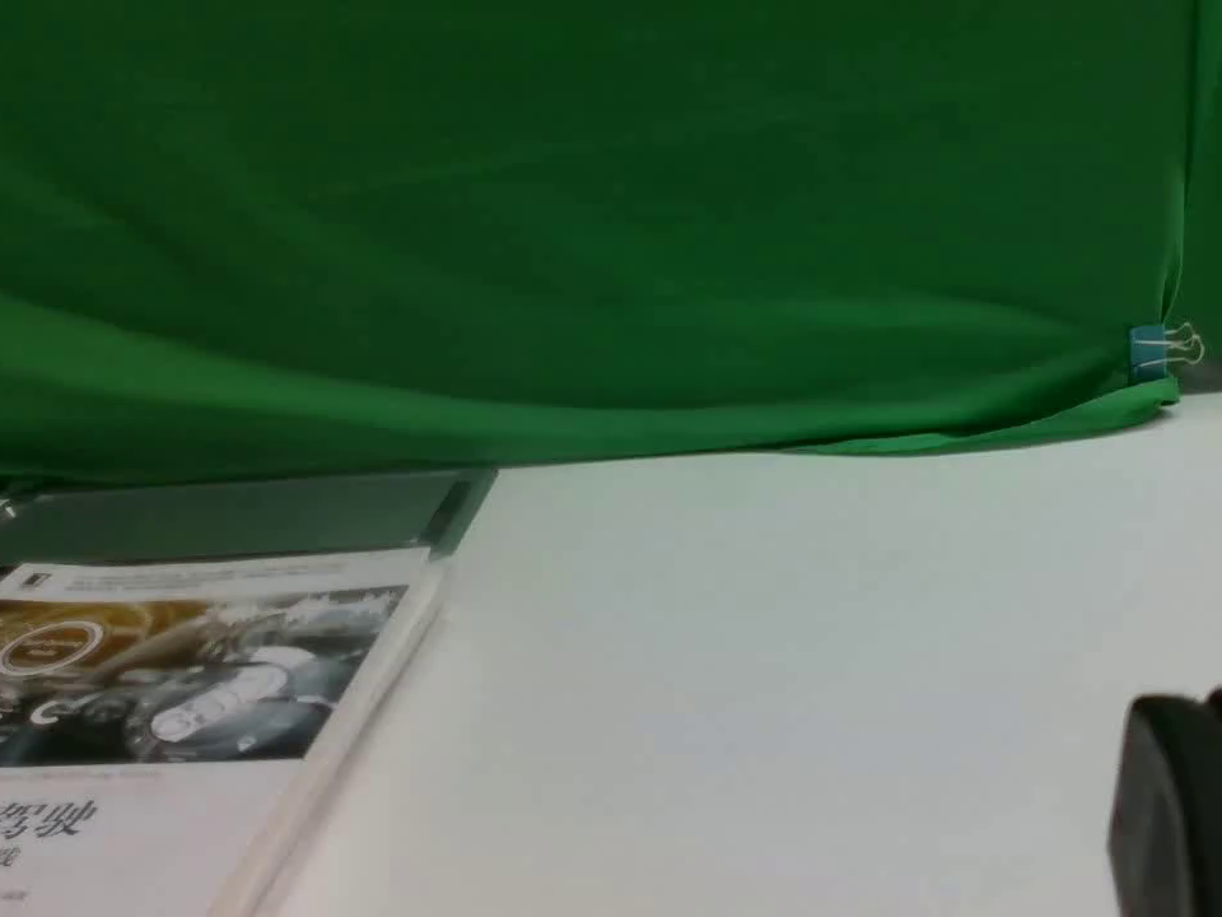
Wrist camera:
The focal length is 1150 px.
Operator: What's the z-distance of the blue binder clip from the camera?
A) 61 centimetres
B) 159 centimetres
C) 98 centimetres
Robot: A) 61 centimetres
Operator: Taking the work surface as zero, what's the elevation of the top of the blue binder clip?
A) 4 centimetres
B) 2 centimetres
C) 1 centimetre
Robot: A) 4 centimetres
